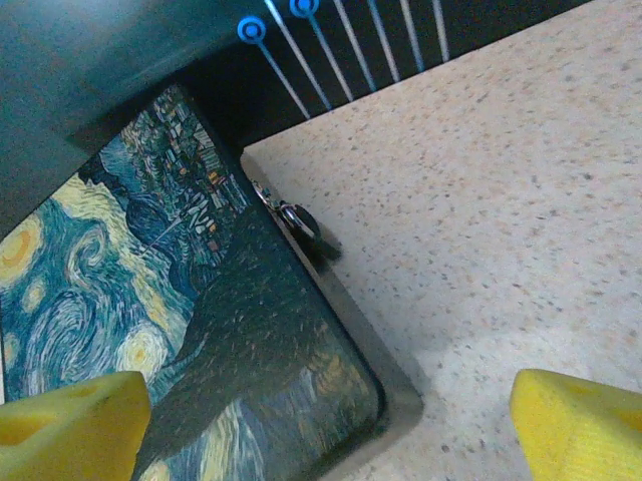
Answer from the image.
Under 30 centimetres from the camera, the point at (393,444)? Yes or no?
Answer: yes
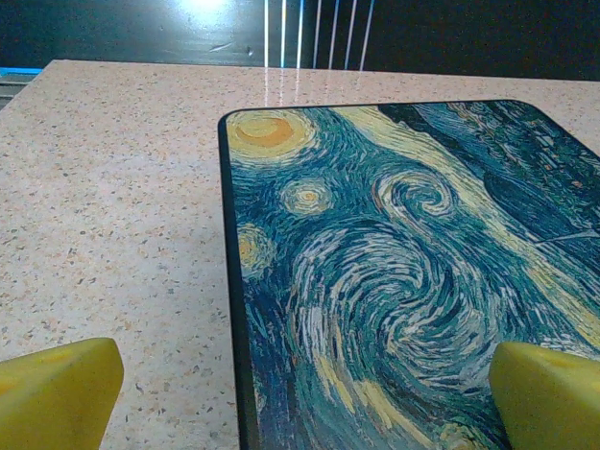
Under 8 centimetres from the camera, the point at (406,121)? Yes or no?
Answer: no
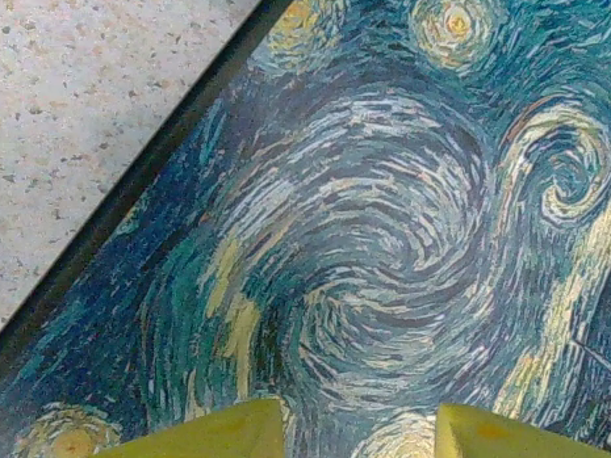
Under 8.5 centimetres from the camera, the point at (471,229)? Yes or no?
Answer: no
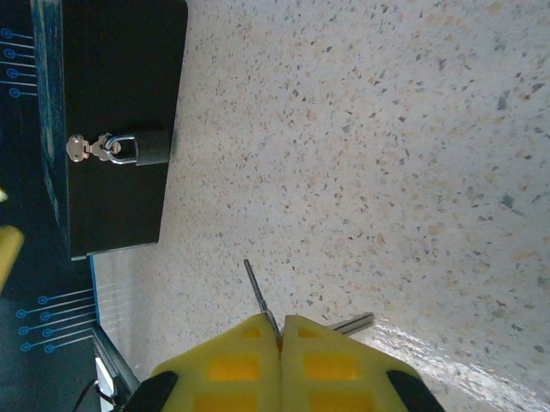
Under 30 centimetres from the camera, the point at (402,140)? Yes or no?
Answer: yes
